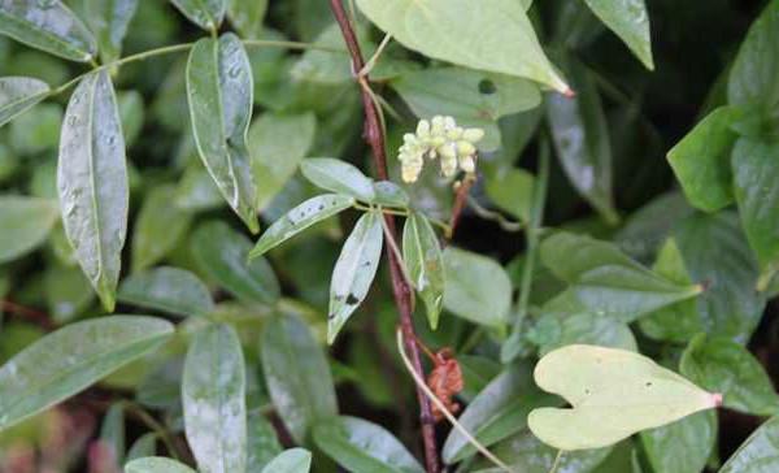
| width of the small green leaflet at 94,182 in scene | 2 centimeters |
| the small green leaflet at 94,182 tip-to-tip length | 6 centimeters |
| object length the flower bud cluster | 2 centimeters |
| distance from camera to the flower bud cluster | 40 centimeters |
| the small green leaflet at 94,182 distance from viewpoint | 41 centimeters |
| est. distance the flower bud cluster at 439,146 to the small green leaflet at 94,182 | 9 centimeters |
